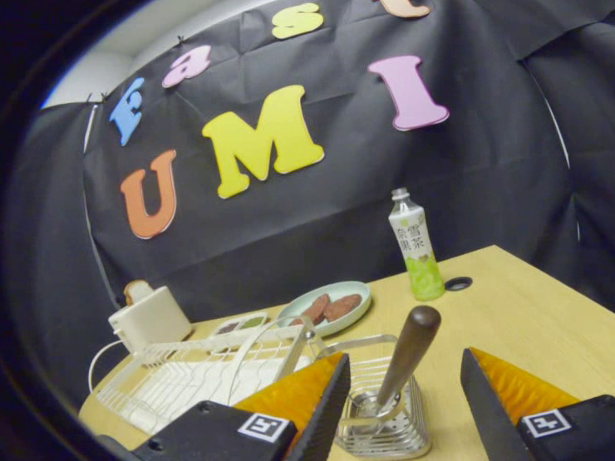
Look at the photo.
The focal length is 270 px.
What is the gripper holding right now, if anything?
Nothing, its jaws are open
Hey, which is nearer the camera, the surface at (443, 338) or the bottle @ (416, 247)? Answer in a sentence.
Between the surface at (443, 338) and the bottle @ (416, 247), the lens is nearest to the surface at (443, 338).
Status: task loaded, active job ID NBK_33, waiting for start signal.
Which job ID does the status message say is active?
NBK_33
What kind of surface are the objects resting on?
They are resting on a pale wooden table.
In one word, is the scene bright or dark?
Bright
